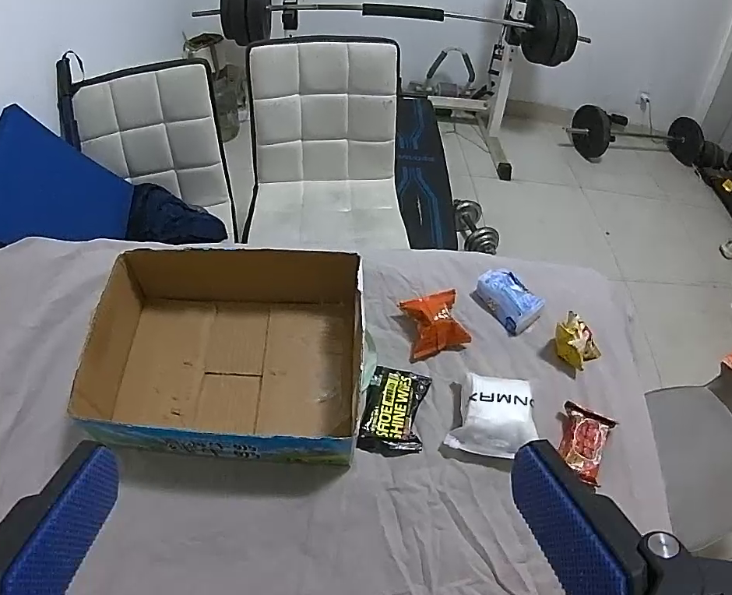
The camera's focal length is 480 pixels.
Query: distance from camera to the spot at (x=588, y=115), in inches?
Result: 85.7
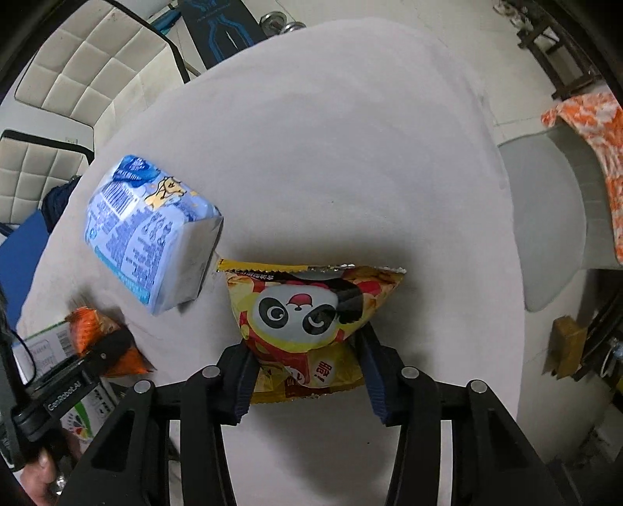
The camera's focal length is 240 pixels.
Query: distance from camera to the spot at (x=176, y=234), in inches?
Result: 3.6
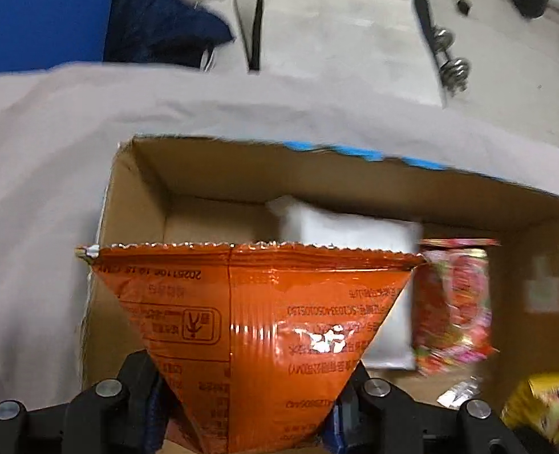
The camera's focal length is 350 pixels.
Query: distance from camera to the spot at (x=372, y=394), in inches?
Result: 3.0
